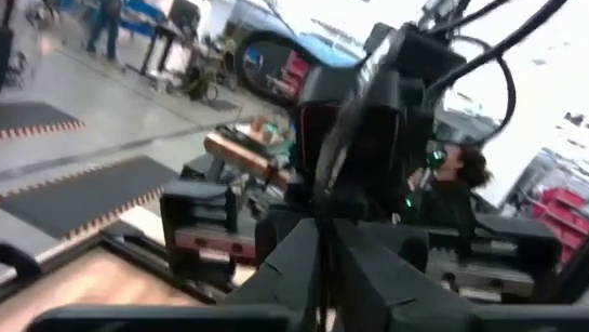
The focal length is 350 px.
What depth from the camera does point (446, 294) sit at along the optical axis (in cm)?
6.2

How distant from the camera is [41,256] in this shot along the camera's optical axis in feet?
1.74

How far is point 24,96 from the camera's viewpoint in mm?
3186

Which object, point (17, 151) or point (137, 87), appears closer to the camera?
point (17, 151)

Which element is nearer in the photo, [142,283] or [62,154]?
[142,283]

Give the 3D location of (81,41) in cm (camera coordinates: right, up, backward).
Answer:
(-312.7, 182.3, -515.3)

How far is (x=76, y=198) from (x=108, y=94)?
2.51m

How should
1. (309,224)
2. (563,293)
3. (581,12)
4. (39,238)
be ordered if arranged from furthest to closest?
(581,12), (39,238), (563,293), (309,224)

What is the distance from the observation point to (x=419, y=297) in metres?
0.06

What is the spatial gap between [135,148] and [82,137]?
1.462 feet

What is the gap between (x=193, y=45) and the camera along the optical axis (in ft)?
17.95

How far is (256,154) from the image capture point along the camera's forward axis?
176.1cm

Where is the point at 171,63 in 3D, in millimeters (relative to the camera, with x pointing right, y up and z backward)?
(-1921, 1598, -5487)

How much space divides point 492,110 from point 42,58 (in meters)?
5.79

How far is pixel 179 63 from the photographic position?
17.999 feet

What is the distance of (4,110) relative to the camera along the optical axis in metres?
2.81

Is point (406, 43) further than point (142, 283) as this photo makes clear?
No

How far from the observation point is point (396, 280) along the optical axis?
0.217ft

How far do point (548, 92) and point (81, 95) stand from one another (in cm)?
558.4

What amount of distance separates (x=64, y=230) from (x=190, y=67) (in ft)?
13.48

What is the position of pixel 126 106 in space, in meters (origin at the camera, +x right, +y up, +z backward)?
(-2.016, 0.713, -4.221)

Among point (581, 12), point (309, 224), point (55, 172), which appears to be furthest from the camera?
point (581, 12)

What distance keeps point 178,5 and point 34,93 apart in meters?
2.72
